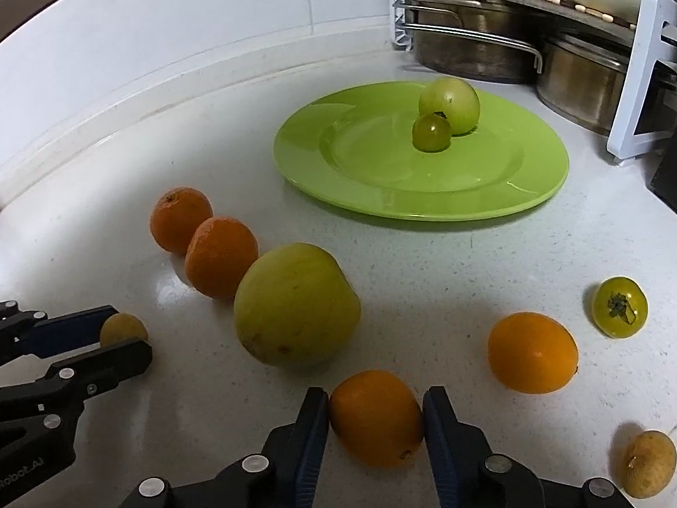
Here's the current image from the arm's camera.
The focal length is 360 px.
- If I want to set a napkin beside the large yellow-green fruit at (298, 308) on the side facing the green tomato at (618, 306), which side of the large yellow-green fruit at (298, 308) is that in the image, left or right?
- right
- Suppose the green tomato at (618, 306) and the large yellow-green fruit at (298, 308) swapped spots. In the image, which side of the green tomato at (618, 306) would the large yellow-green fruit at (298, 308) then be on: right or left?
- right
